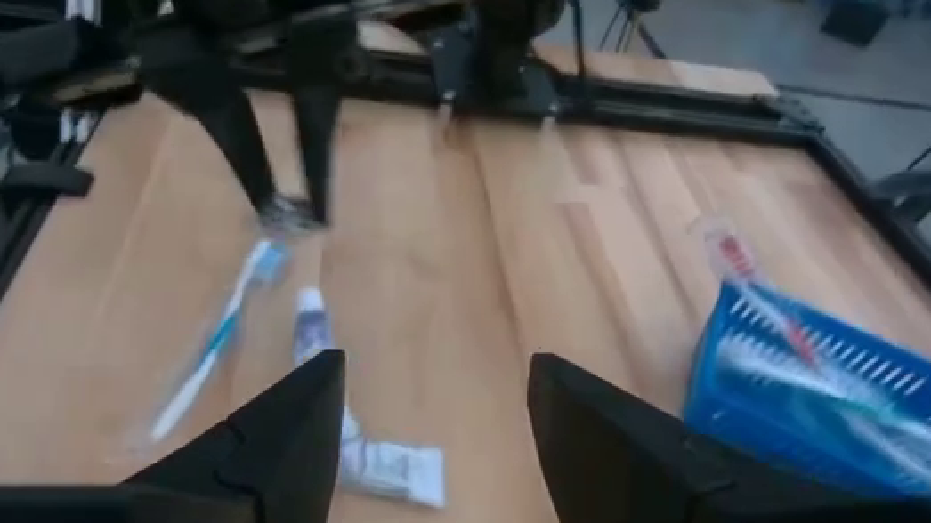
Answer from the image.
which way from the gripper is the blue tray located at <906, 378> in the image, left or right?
Right
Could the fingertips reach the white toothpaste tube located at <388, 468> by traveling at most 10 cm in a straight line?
No
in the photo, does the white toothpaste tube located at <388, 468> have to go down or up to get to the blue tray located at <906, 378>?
Up
